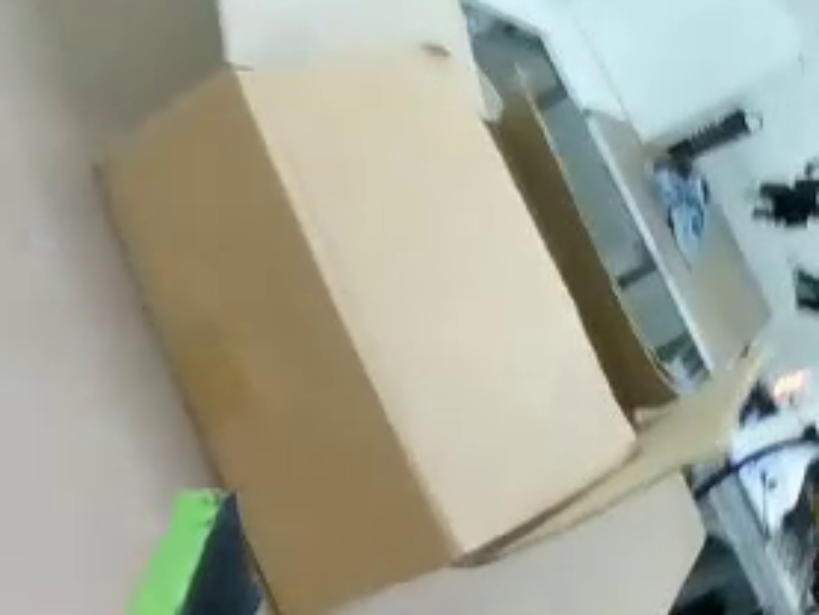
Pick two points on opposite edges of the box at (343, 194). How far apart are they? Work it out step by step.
Real size: about 18.7 cm
Edge pixels: (141, 282), (488, 132)
Size in the image = sqrt((488 - 141)^2 + (282 - 132)^2) = 378 px
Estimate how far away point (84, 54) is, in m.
0.558
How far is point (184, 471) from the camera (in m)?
0.468
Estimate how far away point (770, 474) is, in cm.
200.1
